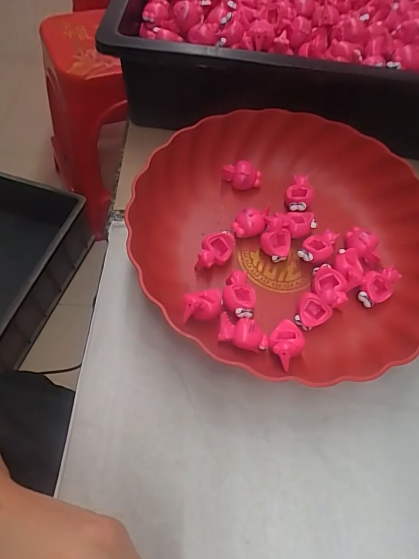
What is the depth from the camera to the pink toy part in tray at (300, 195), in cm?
35.4
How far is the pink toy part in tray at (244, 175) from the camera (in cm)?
36.4
